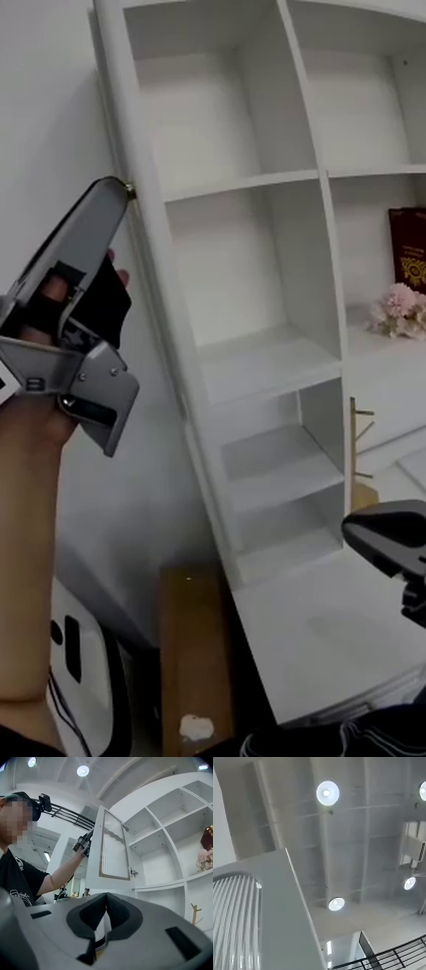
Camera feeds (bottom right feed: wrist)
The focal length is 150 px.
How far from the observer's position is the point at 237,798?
386.7 centimetres

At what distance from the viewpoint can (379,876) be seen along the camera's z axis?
610.1cm

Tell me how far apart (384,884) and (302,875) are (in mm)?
3450

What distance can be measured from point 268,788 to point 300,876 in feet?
9.684

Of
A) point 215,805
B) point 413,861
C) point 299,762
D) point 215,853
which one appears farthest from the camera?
point 413,861

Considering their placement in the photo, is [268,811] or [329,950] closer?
[268,811]

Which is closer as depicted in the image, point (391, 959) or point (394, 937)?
point (391, 959)

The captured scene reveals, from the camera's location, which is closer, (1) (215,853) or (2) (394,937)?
(1) (215,853)

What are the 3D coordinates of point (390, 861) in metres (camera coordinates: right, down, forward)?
(2.704, -0.125, 5.899)

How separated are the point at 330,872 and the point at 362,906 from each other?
2.391 meters

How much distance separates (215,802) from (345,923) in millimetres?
6178

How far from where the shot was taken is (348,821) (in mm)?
4972

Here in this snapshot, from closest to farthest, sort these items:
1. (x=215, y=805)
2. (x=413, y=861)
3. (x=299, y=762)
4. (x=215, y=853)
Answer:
(x=215, y=853), (x=215, y=805), (x=299, y=762), (x=413, y=861)

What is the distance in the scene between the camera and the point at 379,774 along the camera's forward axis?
4588mm

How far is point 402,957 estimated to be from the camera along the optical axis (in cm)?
441.6

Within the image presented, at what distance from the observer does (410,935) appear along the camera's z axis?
531.0cm

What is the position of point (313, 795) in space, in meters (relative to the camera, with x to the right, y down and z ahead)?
(-0.118, -1.952, 4.450)

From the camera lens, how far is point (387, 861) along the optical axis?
5.866 metres

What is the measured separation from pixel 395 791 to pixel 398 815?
0.771 metres

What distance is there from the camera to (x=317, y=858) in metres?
5.266

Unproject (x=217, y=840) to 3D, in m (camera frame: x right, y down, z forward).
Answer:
(-0.892, -0.245, 1.206)

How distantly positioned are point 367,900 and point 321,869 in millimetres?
2667

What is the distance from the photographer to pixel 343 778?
4429 mm
